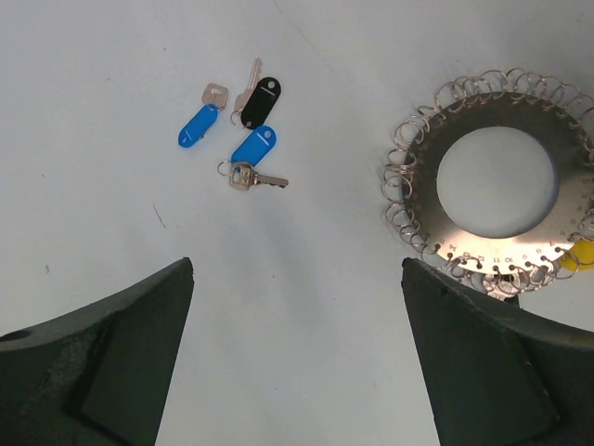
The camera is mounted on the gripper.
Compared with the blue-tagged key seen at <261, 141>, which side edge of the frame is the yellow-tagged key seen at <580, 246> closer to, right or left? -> Right
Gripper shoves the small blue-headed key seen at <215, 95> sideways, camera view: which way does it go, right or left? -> Left
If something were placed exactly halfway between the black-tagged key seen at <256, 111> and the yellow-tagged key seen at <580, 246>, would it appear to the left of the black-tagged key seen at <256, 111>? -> No
